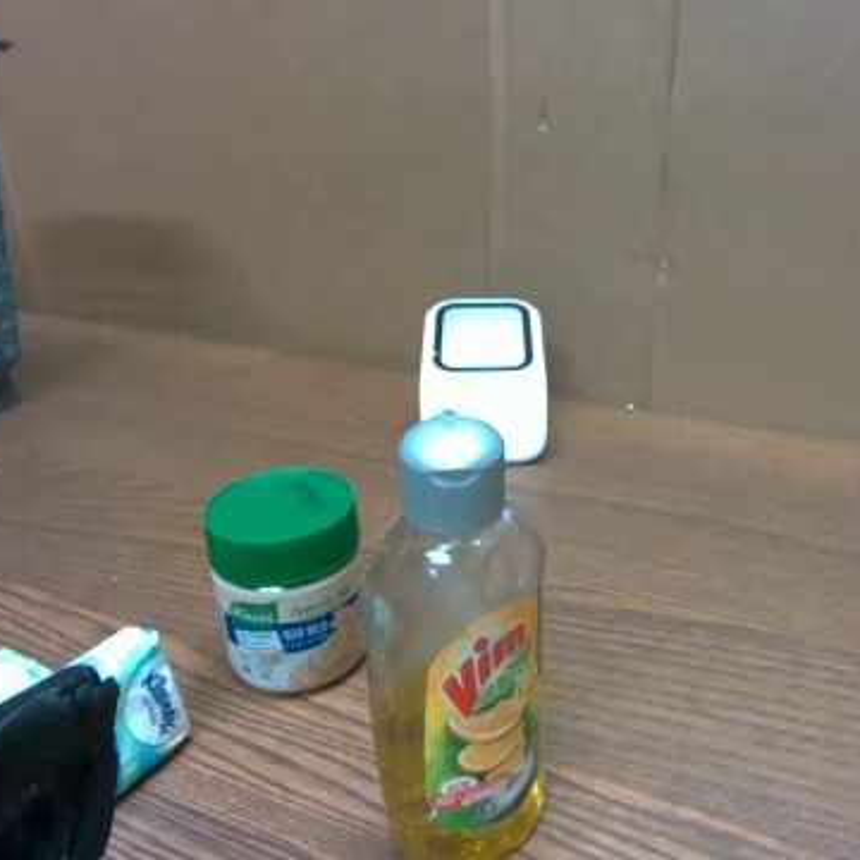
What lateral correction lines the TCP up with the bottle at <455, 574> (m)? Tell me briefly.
Should be 0.023 m to the left.
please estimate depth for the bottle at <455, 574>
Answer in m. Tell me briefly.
Depth: 0.228 m.
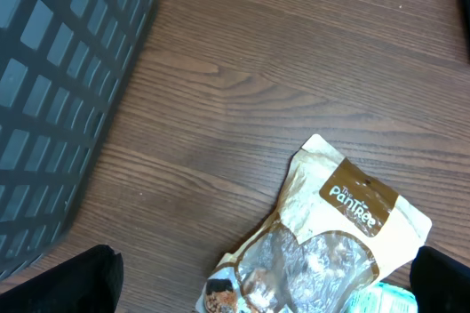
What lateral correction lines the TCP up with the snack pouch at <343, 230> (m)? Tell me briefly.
Should be 0.086 m to the right.
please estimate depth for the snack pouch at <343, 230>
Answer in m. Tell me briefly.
Depth: 0.286 m.
